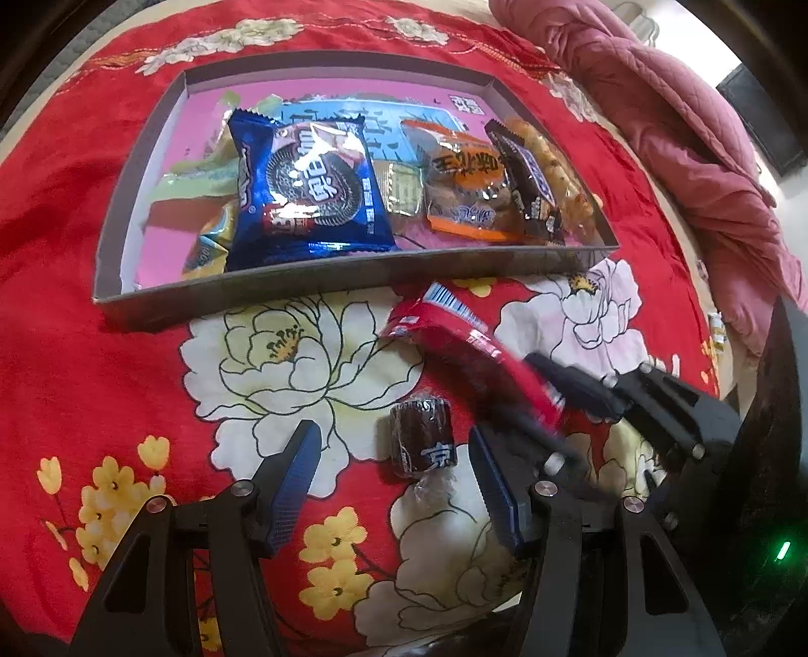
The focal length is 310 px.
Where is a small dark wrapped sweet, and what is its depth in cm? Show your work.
Location: (422, 442)
Edges: (414, 397), (425, 472)
Apparent span = √((425 − 414)² + (472 − 397)²) = 76 px
True span ≈ 2.9 cm
Distance from the camera = focal length × true span / apparent span = 310 × 2.9 / 76 = 11.8 cm
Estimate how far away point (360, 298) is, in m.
0.138
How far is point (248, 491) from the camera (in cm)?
7.2
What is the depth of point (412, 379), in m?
0.138
